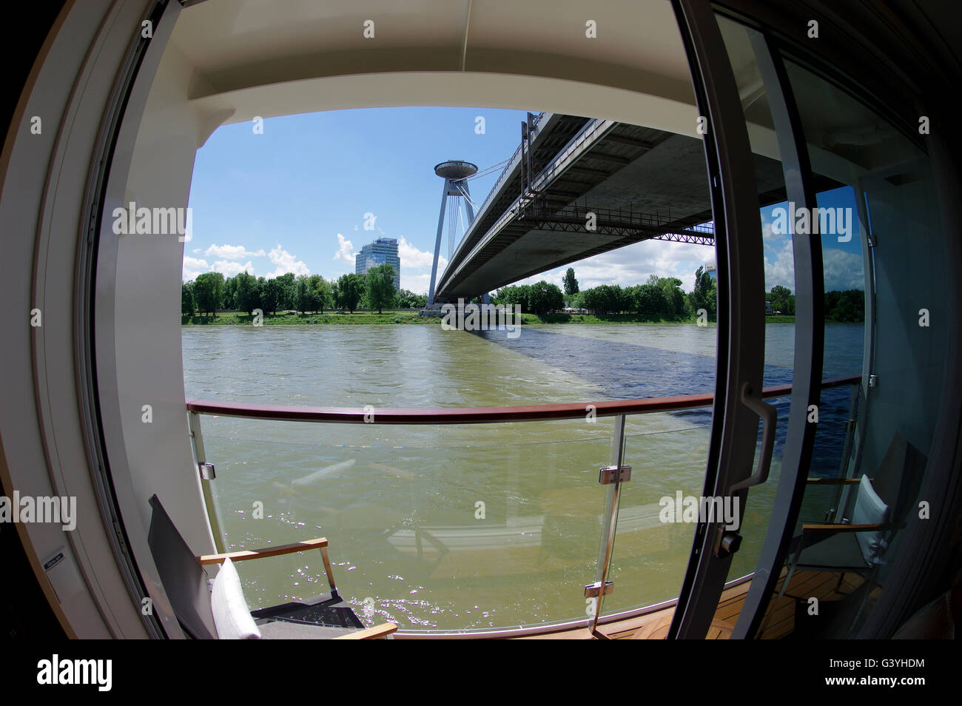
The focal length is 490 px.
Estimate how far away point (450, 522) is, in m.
2.74
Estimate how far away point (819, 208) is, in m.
2.12
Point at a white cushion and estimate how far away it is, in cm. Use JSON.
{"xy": [869, 516], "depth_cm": 221.3}
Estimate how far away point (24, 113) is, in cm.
201.2
